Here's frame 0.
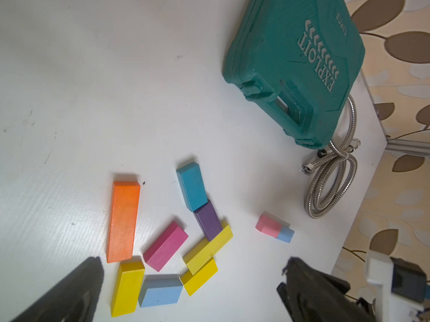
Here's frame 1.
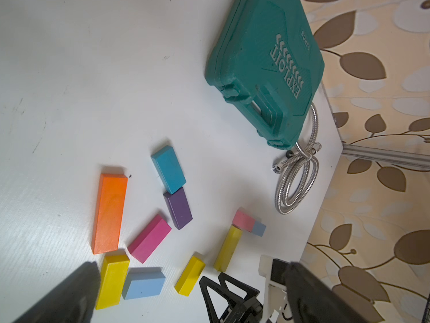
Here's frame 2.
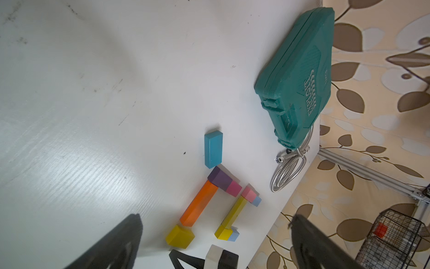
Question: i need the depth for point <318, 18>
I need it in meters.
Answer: 0.263 m.

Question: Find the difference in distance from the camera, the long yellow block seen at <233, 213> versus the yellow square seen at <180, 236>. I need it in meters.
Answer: 0.113 m.

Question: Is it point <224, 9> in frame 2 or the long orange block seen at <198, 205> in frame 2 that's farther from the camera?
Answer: The long orange block seen at <198, 205> in frame 2.

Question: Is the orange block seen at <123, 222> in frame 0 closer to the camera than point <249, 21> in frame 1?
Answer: Yes.

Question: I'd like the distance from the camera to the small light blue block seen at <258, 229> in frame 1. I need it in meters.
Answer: 0.464 m.

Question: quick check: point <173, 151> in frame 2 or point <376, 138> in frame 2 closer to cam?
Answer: Point <173, 151> in frame 2.

